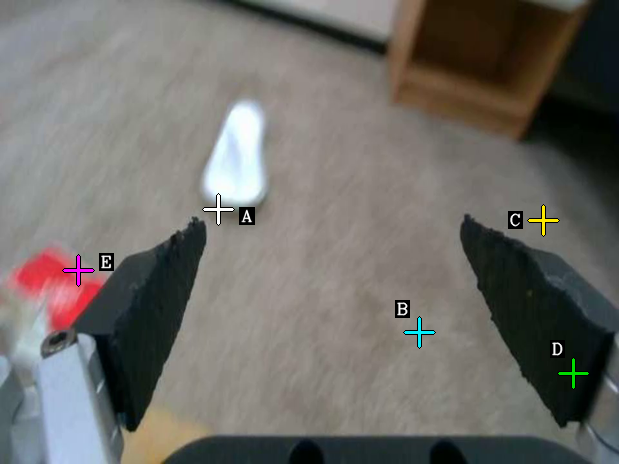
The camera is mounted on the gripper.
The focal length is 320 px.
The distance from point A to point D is 50.6 cm.
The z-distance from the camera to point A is 53.1 cm.
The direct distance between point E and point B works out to 46.0 cm.
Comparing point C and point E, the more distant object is point C.
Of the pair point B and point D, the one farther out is point B.
